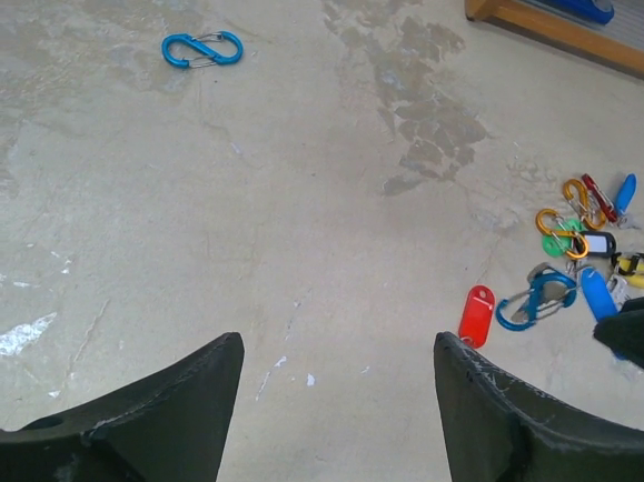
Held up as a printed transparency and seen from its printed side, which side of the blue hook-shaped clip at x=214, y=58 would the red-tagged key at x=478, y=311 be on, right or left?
right

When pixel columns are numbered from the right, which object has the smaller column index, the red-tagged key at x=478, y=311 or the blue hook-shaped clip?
the red-tagged key

